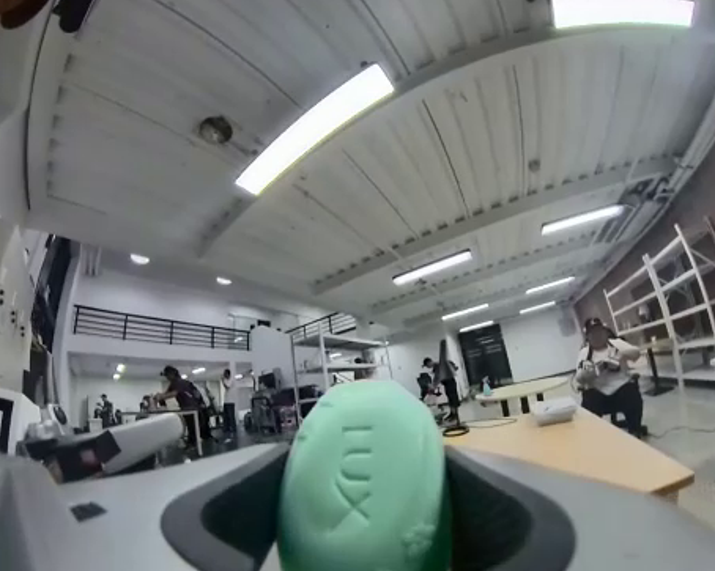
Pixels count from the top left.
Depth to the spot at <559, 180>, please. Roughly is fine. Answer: Around 2.3 meters.
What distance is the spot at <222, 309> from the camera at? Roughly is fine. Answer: Around 8.7 meters.
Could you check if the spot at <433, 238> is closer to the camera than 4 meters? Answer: Yes.
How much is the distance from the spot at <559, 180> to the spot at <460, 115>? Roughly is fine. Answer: Around 1.7 meters.
